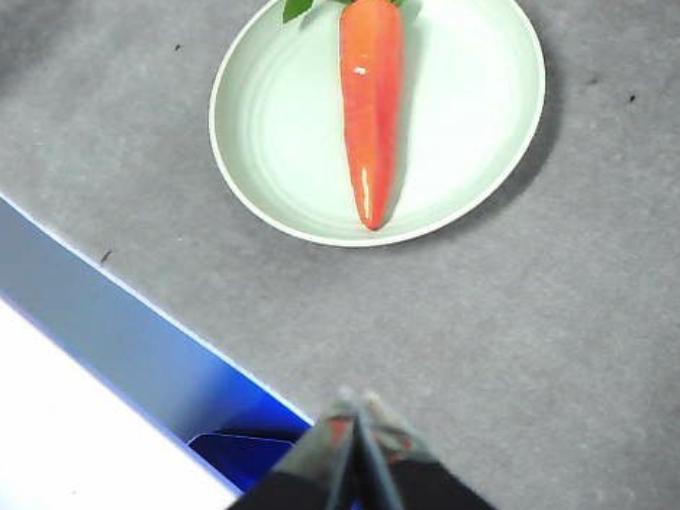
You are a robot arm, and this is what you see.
Tell me how far into the scene the point at column 119, row 18 sits, measured from the camera. Give it in centimeters. Use a full sentence. From where the picture was taken, the point at column 119, row 18 is about 48.7cm away.
What's the straight distance from the point at column 524, row 178 over to the point at column 119, row 18, in centimeters? Use a full sentence. Taking depth into account, the point at column 524, row 178 and the point at column 119, row 18 are 31.4cm apart.
In this image, which is closer: the point at column 616, row 389 or the point at column 641, row 113? Use a full sentence. Looking at the point at column 616, row 389 and the point at column 641, row 113, the camera sits closer to the point at column 616, row 389.
distance the point at column 296, row 461 and the point at column 641, row 113
Give it in centimeters. Reply in plain English. Straight-line distance, the point at column 296, row 461 to the point at column 641, row 113: 34.3cm.
Given the point at column 542, row 123 and the point at column 669, row 457, return the one farther from the camera. Use a full sentence. Comparing the point at column 669, row 457 and the point at column 542, row 123, the more distant object is the point at column 542, row 123.
How far into the scene is the point at column 524, row 178, counting from the camera, in centimeters? Use a full sentence. The point at column 524, row 178 is at a depth of 37.3cm.
